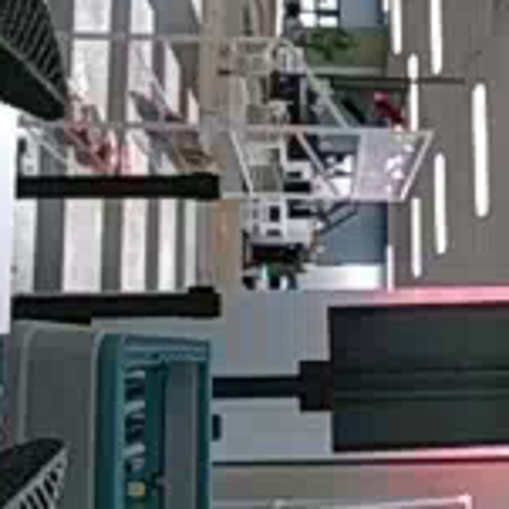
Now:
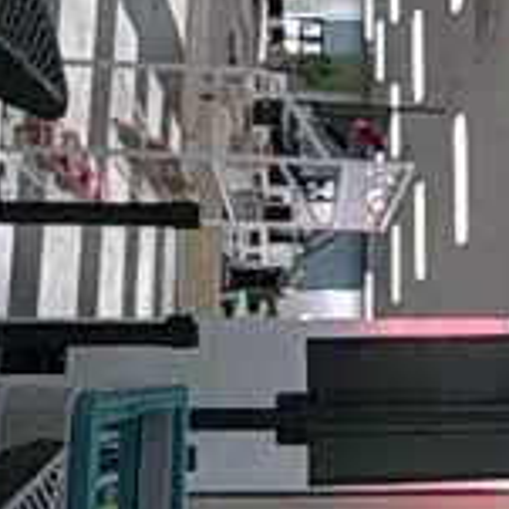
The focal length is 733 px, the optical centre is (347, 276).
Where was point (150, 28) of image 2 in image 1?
[165, 2]
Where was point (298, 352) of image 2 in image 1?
[320, 321]
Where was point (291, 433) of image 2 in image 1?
[315, 399]
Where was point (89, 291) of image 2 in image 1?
[112, 267]
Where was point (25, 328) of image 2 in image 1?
[50, 301]
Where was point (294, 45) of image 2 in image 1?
[311, 19]
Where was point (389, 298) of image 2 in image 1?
[410, 271]
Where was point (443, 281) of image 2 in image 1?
[463, 254]
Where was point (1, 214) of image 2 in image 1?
[23, 189]
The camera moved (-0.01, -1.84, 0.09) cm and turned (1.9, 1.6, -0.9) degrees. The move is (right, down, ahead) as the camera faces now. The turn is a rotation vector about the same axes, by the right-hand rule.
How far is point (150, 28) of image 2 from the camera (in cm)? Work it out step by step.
Match in image 1: (165, 2)
Lens distortion: small
Without the rotation = (165, 2) rotated by (-1.9, -1.6, 0.9) degrees = (150, 25)
Shift in y = 25 − 28 = -3 px, too small to triangulate
Depth ≈ 506.2 cm
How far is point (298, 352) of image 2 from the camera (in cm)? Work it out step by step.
Match in image 1: (320, 321)
Lens distortion: small
Without the rotation = (320, 321) rotated by (-1.9, -1.6, 0.9) degrees = (298, 345)
Shift in y = 345 − 352 = -7 px, too small to triangulate
Depth ≈ 243.2 cm
